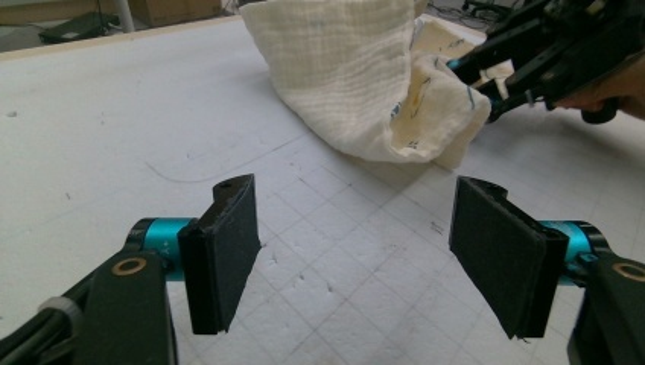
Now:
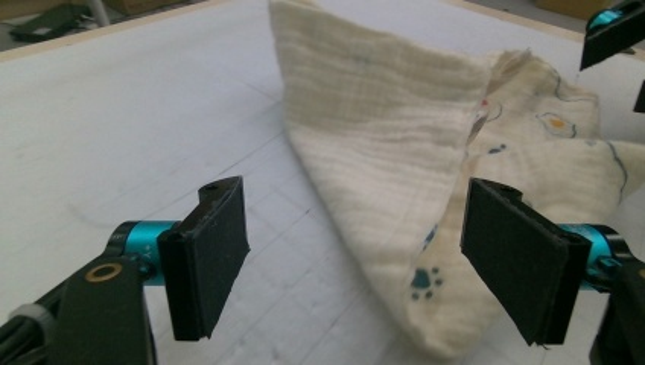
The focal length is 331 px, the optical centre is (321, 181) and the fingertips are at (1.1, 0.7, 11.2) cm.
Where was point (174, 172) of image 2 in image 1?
[233, 146]
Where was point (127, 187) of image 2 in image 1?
[194, 154]
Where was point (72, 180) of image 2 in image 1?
[147, 145]
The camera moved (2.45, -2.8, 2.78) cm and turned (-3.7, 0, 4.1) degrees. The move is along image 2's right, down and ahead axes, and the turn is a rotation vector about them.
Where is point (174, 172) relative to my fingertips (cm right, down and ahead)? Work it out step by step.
Match in image 1: (233, 146)
Lens distortion: small
Corrected for the turn = (233, 146) rotated by (3.7, 0, -4.1) degrees = (229, 131)
Parallax in x = 229 - 174 = 55 px
Pixels from centre = 229 - 321 = -92 px
Depth = (focal length · move right - pixels from centre · move ahead) / parallax = (331 · 2.45 - (-92) · 2.78) / 55 = (810.95 - (-255.76)) / 55 = 1066.71 / 55 = 19.4 cm
Right of the camera = (x - centre x) · depth / focal length = (174 - 321) · 19.4 / 331 = -8.6 cm
Down from the camera = (y - centre y) · depth / focal length = (172 - 181) · 19.4 / 331 = -0.5 cm
From the fingertips = (right, down, depth) - fingertips = (-8.6, -0.5, 19.4) - (1.1, 0.7, 11.2) = (-9.7, -1.2, 8.2) cm
Between the fingers? no
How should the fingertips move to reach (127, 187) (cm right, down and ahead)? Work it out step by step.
Match in image 1: (194, 154)
Lens distortion: small
Corrected for the turn = (194, 154) rotated by (3.7, 0, -4.1) degrees = (191, 142)
Parallax in x = 191 - 127 = 64 px
Pixels from centre = 191 - 321 = -130 px
Depth = (focal length · move right - pixels from centre · move ahead) / parallax = (331 · 2.45 - (-130) · 2.78) / 64 = (810.95 - (-361.4)) / 64 = 1172.35 / 64 = 18.3 cm
Right of the camera = (x - centre x) · depth / focal length = (127 - 321) · 18.3 / 331 = -10.7 cm
Down from the camera = (y - centre y) · depth / focal length = (187 - 181) · 18.3 / 331 = 0.3 cm
From the fingertips = (right, down, depth) - fingertips = (-10.7, 0.3, 18.3) - (1.1, 0.7, 11.2) = (-11.8, -0.4, 7.1) cm
Between the fingers? no
